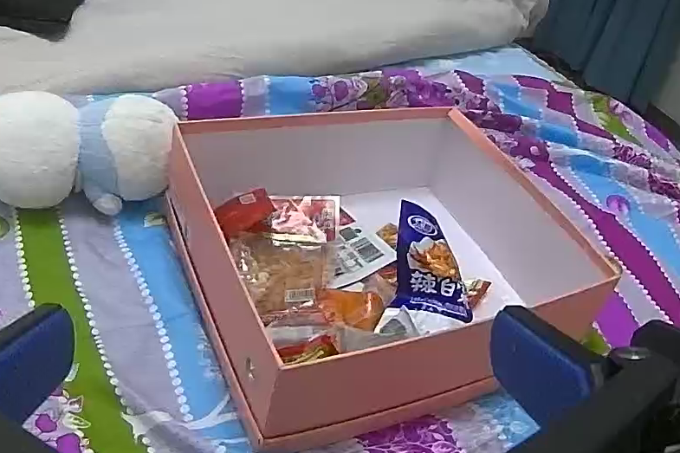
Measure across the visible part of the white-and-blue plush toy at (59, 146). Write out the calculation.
True span ~ 11.2 cm
Edges: (58, 203), (61, 97)
Apparent span = sqrt((61 - 58)**2 + (203 - 97)**2) = 106 px
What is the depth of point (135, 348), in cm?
54.0
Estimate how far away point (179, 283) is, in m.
0.610
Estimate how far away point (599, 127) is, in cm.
106.7
